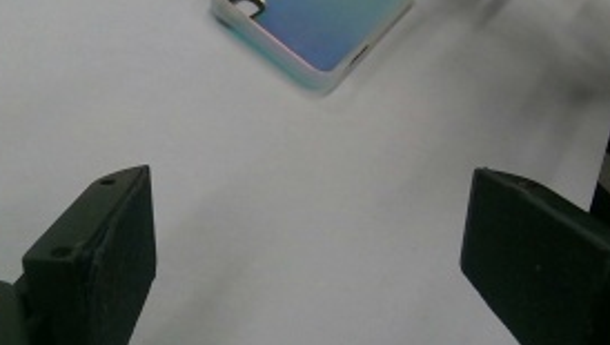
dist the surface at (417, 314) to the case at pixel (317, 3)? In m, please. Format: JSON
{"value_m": 0.184}
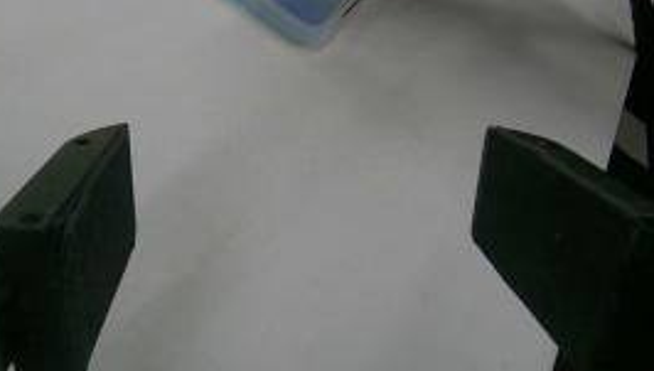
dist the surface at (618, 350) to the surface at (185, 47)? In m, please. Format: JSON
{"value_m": 0.175}
